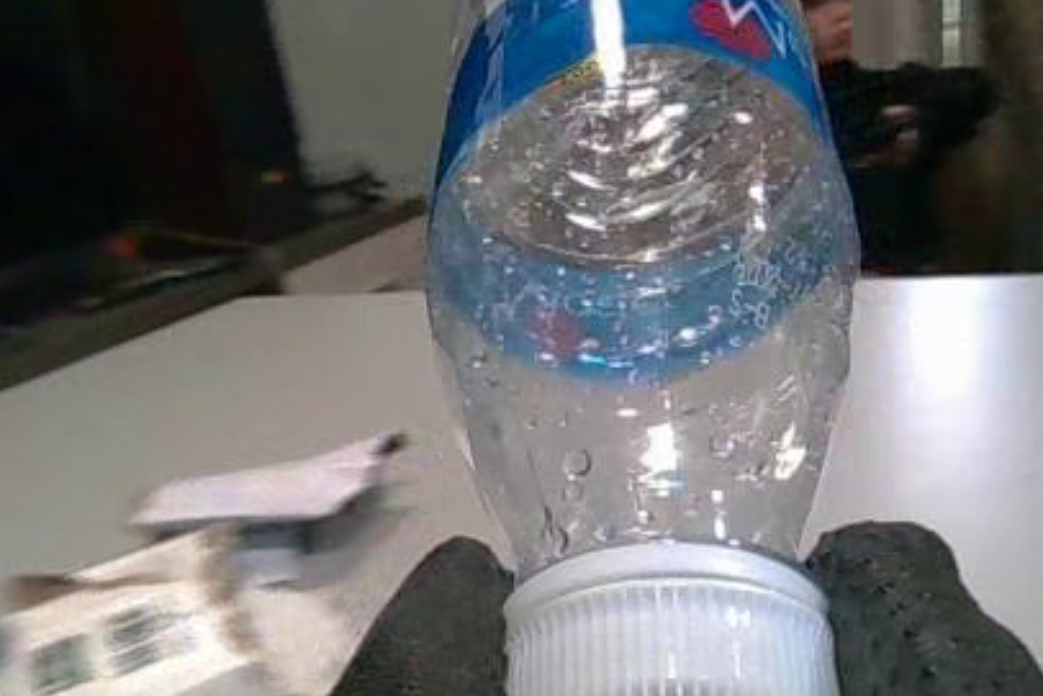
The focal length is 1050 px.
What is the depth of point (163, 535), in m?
0.384
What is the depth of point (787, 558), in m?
0.091
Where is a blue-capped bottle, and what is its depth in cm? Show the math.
Pixel: (643, 229)
Opposite edges: (445, 360), (846, 360)
Size in the image = 846 - 445 = 401 px
Physical size ~ 4.5 cm
Depth = focal length * physical size / size in the image = 1050 * 4.5 / 401 = 11.8 cm
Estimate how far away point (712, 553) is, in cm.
8.6
